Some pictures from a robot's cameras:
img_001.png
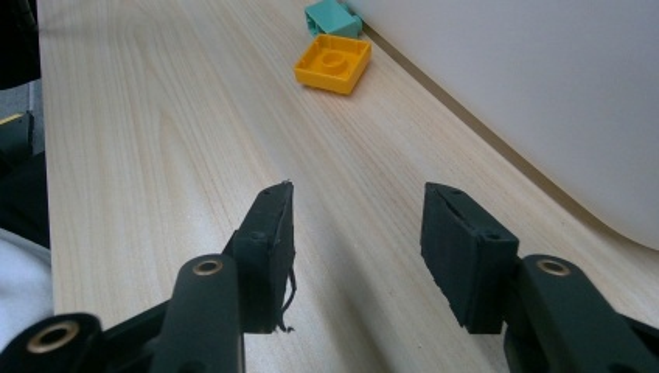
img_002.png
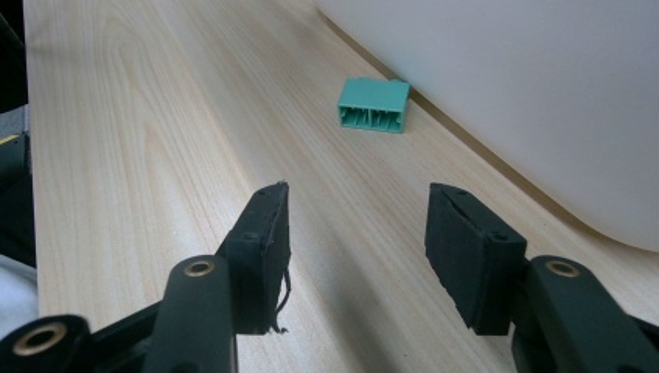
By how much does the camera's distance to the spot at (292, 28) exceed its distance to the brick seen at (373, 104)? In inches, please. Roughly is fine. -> 3 inches.
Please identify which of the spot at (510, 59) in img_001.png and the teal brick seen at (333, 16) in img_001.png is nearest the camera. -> The spot at (510, 59) in img_001.png.
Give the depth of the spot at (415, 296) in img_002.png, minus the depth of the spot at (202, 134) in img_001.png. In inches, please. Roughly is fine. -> -2 inches.
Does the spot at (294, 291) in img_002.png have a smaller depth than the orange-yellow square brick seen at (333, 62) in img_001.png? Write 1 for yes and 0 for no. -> 1
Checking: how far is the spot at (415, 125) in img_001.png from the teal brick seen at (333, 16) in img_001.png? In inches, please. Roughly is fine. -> 3 inches.
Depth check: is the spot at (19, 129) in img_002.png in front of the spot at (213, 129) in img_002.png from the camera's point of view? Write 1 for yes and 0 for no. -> 0
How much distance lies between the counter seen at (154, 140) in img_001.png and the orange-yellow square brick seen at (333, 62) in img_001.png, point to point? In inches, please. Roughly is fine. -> 4 inches.
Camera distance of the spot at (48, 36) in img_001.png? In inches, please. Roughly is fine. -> 10 inches.
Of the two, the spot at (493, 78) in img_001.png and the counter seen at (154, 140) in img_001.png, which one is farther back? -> The counter seen at (154, 140) in img_001.png.
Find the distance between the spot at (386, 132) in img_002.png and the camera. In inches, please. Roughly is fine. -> 7 inches.
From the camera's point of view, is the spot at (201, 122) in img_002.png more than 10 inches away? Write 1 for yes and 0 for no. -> 0
